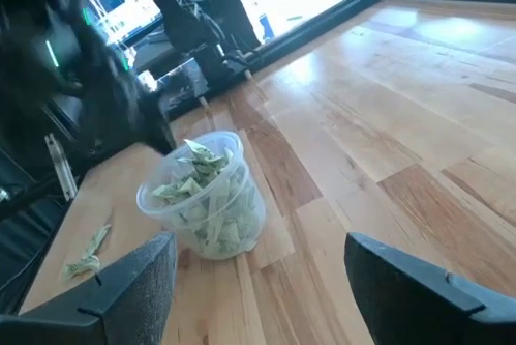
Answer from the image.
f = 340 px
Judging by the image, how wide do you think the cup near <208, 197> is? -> 8.9 cm
